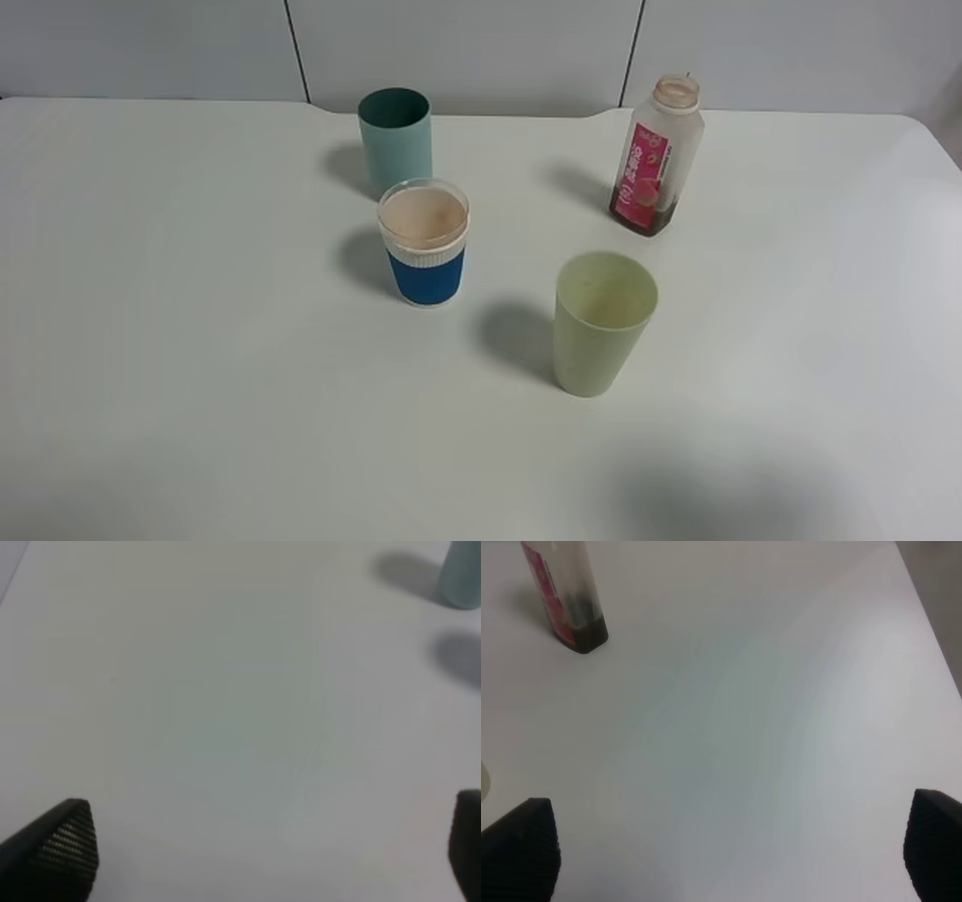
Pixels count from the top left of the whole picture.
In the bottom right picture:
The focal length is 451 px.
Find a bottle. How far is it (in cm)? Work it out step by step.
Location: (563, 594)
Endpoints: (542, 601), (594, 583)
Size in the image = sqrt((594 - 542)^2 + (601 - 583)^2) = 55 px
True size: about 5.4 cm
Depth = focal length * true size / size in the image = 451 * 5.4 / 55 = 44.3 cm
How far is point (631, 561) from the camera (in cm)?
57.0
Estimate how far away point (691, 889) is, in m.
0.317
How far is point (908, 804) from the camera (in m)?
0.361
